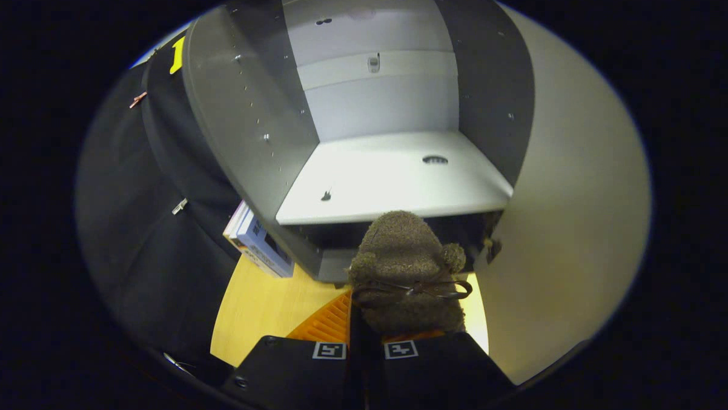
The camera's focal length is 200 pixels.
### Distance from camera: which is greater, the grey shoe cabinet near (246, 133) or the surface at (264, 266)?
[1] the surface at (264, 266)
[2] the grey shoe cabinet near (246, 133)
1

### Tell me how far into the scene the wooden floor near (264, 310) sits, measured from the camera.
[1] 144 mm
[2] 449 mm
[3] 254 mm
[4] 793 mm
2

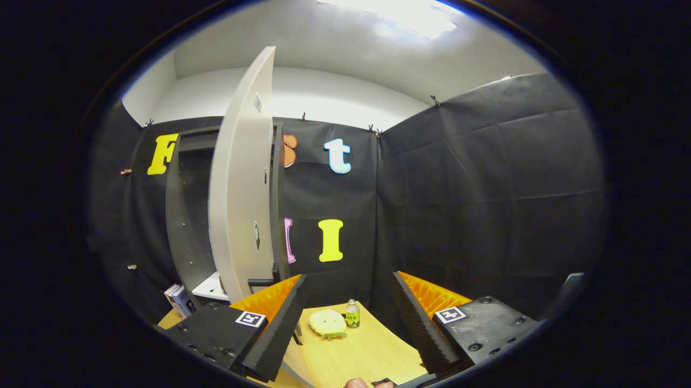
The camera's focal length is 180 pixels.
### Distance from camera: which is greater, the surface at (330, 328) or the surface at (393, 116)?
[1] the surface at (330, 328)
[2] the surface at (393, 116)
2

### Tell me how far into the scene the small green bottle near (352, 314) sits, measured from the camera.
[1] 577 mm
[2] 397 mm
1

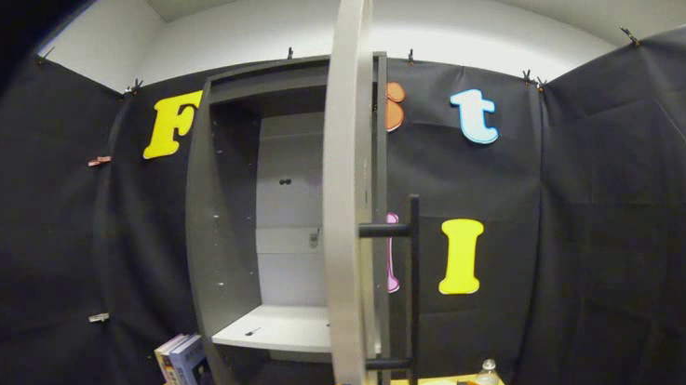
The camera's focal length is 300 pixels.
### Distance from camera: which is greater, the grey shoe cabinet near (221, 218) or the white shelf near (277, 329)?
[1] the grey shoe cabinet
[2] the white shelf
1

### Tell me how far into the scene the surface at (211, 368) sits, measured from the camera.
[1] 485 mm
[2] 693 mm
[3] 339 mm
1

